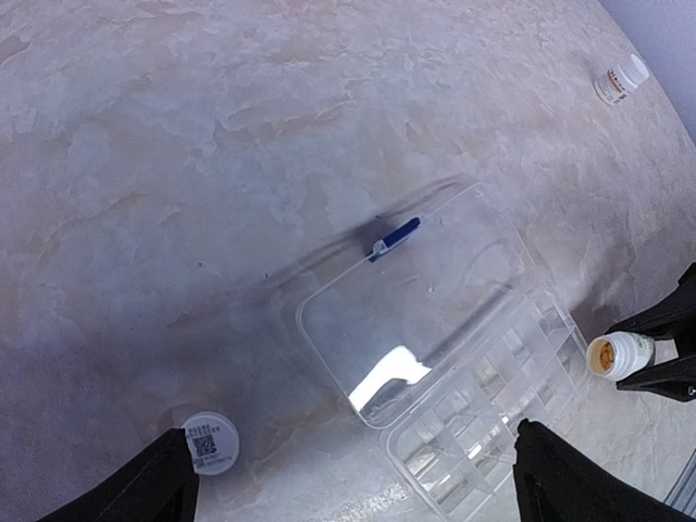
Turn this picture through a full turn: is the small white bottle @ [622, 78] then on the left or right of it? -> right
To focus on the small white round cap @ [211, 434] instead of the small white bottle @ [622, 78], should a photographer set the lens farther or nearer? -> nearer
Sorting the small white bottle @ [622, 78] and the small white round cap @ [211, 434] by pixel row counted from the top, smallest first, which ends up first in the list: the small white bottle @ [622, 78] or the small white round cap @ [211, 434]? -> the small white bottle
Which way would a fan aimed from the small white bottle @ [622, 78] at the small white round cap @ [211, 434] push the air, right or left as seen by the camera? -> left
